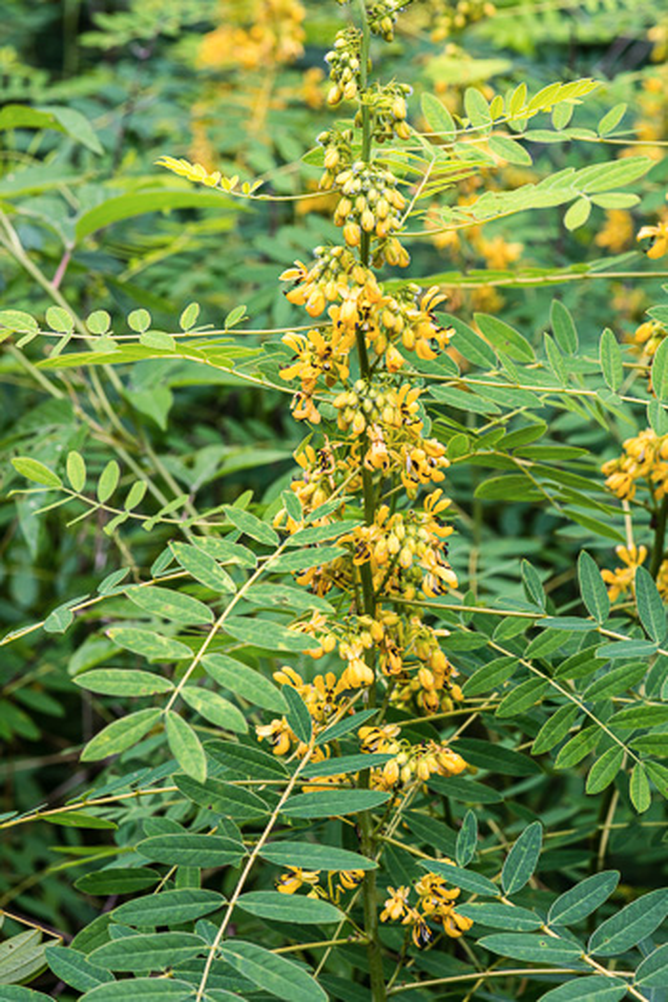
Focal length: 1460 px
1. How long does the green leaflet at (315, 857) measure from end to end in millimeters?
Approximately 40 millimetres
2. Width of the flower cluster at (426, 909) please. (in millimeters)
Approximately 36 millimetres
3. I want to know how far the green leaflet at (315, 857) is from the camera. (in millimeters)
Approximately 505 millimetres
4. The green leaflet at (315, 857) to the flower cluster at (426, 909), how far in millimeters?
Approximately 82 millimetres
